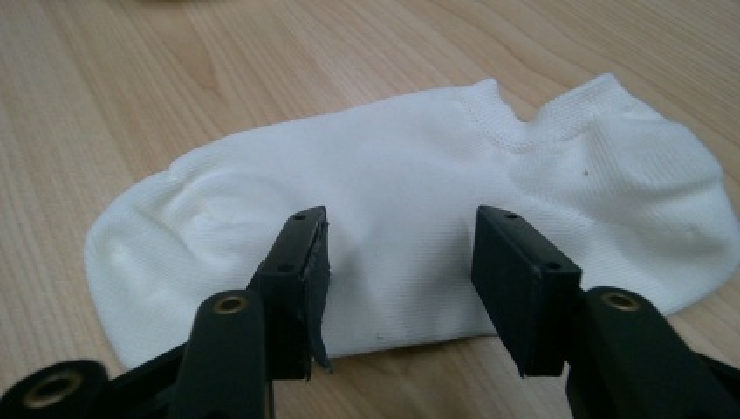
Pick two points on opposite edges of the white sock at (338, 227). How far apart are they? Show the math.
True size ~ 18.4 cm
Edge pixels: (85, 262), (722, 176)
Size in the image = sqrt((722 - 85)**2 + (262 - 176)**2) = 643 px
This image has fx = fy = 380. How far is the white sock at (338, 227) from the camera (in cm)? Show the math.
Depth = focal length * true size / size in the image = 380 * 18.4 / 643 = 10.9 cm
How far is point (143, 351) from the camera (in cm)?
8.8
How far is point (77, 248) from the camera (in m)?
0.11
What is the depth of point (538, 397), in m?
0.10
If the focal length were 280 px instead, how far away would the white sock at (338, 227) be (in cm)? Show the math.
Depth = focal length * true size / size in the image = 280 * 18.4 / 643 = 8.0 cm
